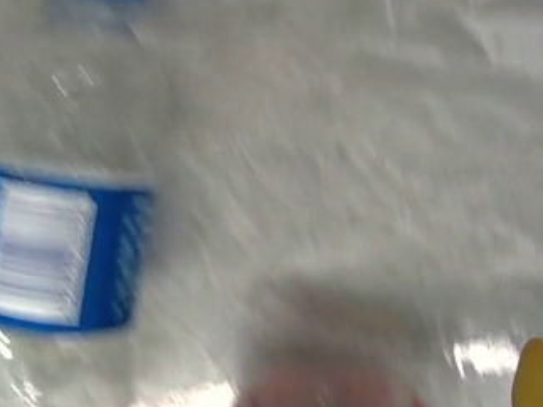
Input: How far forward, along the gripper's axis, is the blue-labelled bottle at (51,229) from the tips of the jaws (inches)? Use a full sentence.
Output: Measured along the approach axis, the fingertips are short of the blue-labelled bottle at (51,229) by 3 inches.
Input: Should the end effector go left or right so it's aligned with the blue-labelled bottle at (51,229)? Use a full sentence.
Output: Relative to my fingers, the blue-labelled bottle at (51,229) is on my left.
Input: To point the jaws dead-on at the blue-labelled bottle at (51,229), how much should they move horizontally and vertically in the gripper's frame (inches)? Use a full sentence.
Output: The sideways and vertical offset from the gripper's axis to the blue-labelled bottle at (51,229) is 1 inch left and 1 inch down.
